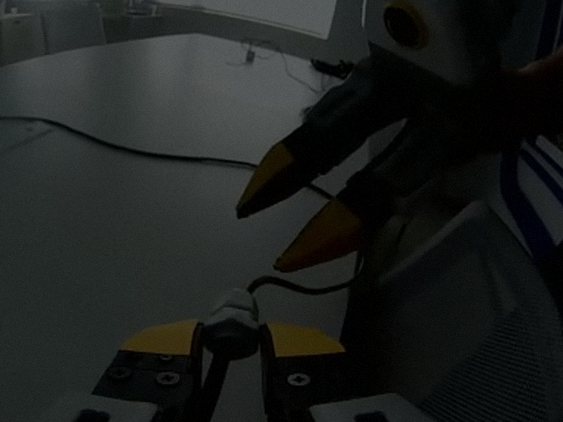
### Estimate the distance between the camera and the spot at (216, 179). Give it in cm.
49.5 centimeters

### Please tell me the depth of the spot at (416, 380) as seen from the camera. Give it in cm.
26.7 centimeters

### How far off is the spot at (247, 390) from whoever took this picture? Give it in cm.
24.7 centimeters

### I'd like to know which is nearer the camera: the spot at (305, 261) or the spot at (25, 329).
the spot at (305, 261)

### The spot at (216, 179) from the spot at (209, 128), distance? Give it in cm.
19.4 centimeters

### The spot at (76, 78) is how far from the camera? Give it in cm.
73.1 centimeters

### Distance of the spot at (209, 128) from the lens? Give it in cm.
64.0 centimeters

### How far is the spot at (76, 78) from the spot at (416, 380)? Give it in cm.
101.3 centimeters

